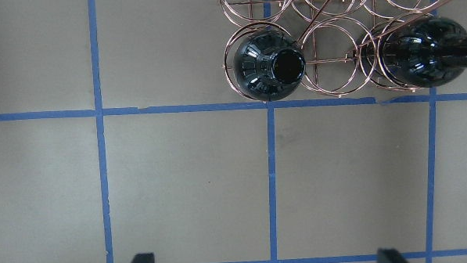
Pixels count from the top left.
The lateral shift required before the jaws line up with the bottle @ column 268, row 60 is 12 millimetres right.
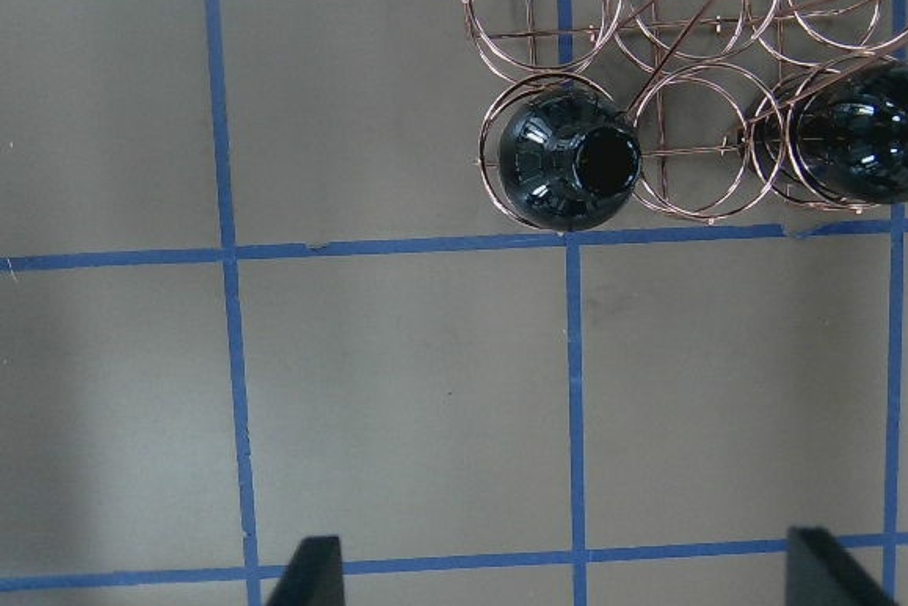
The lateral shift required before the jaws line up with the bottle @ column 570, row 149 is 12 millimetres right.
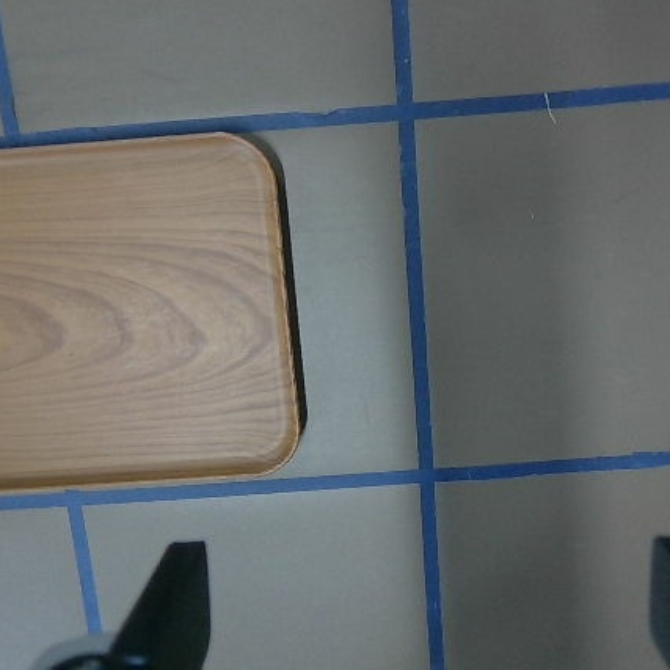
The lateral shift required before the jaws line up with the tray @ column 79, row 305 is 199 millimetres left.
